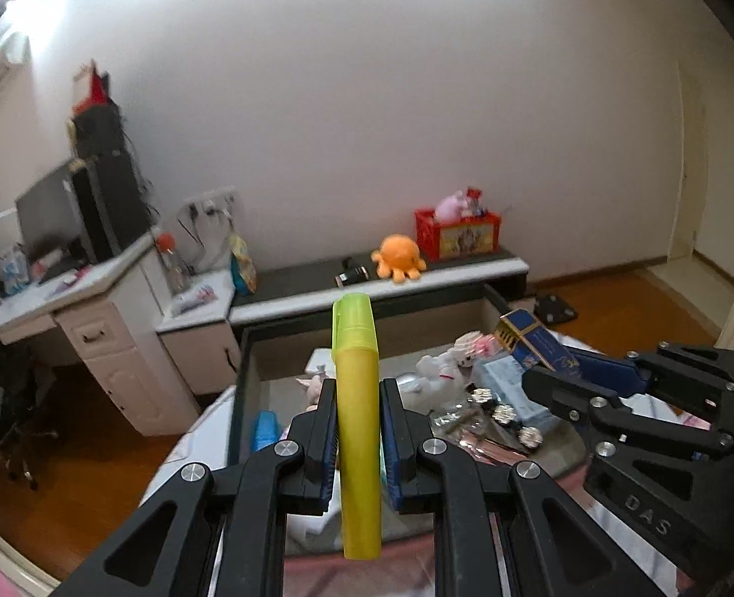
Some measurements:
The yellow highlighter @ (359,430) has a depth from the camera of 0.095 metres.
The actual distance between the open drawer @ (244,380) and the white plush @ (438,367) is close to 0.173 metres.
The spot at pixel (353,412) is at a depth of 0.097 metres.
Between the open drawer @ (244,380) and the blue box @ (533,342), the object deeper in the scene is the open drawer.
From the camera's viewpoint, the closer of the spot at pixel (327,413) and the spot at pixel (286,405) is the spot at pixel (327,413).
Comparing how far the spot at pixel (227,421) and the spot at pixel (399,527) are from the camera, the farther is the spot at pixel (227,421).
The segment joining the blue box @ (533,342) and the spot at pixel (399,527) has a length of 0.123 metres.
